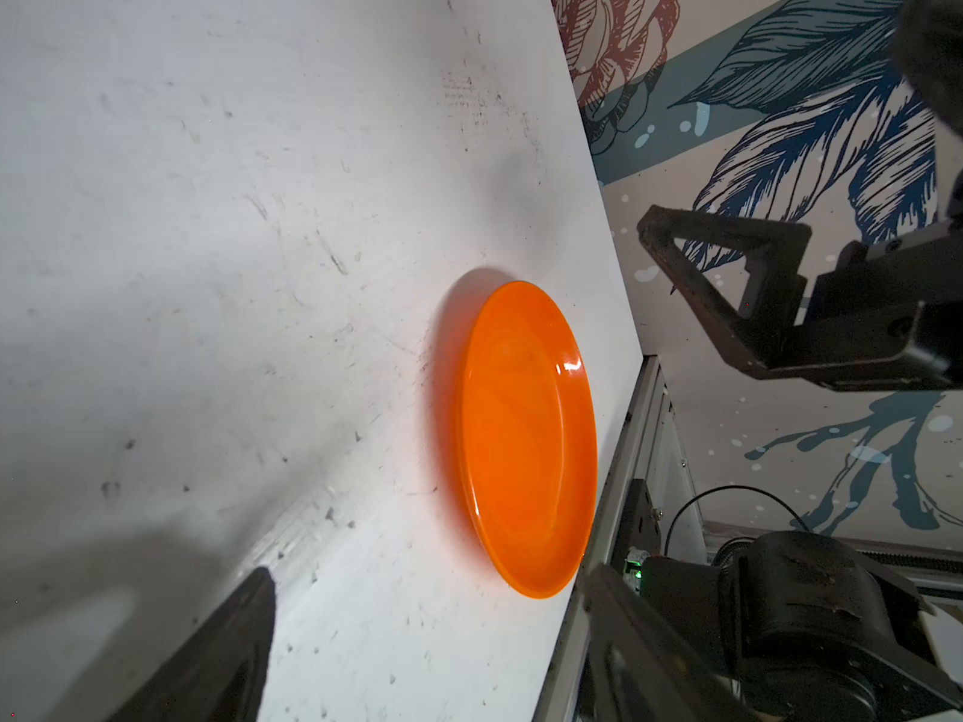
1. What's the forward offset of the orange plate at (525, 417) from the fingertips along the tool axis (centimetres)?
13.0 centimetres
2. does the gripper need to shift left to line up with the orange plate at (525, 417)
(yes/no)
No
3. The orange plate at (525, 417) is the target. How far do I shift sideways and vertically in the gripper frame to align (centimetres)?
5.5 centimetres right, 4.8 centimetres down
